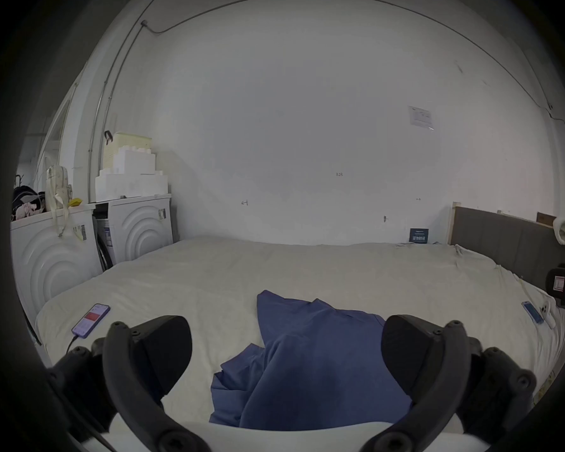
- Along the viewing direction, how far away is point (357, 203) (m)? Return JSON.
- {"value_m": 1.125}
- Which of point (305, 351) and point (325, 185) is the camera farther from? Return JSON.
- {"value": "point (325, 185)"}
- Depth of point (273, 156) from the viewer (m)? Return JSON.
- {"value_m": 1.157}
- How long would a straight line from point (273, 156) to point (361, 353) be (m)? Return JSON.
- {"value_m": 1.162}
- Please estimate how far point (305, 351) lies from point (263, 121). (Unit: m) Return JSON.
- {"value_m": 1.295}
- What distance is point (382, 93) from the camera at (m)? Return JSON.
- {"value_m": 0.933}
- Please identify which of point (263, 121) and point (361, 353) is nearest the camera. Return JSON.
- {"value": "point (361, 353)"}
